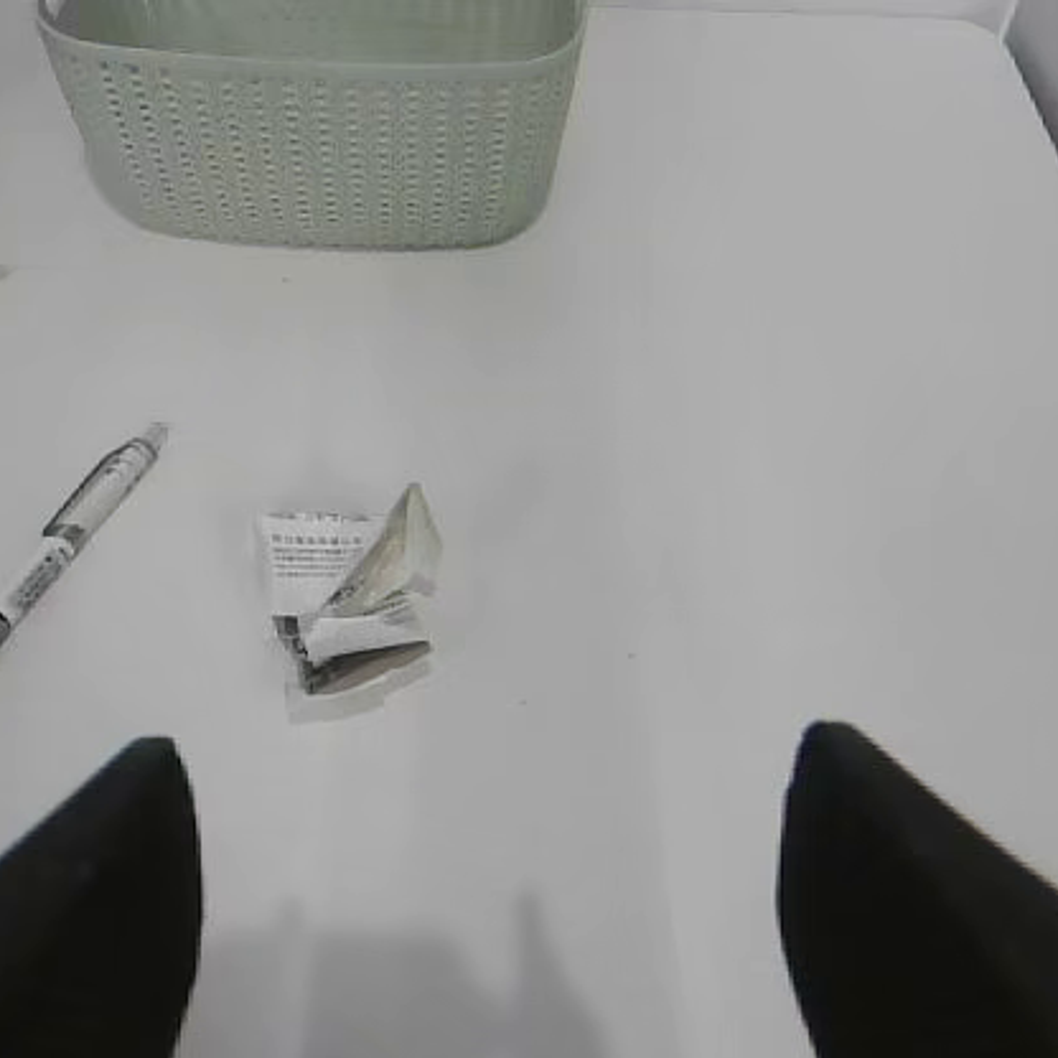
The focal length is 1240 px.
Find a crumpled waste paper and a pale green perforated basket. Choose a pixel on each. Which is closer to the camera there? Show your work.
Crumpled waste paper: pixel (347, 604), depth ~ 39.1 cm
Pale green perforated basket: pixel (316, 125), depth ~ 46.8 cm
Comparison: 39.1 < 46.8
Closer: crumpled waste paper
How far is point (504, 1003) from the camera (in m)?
0.335
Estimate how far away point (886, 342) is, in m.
0.499
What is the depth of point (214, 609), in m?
0.409
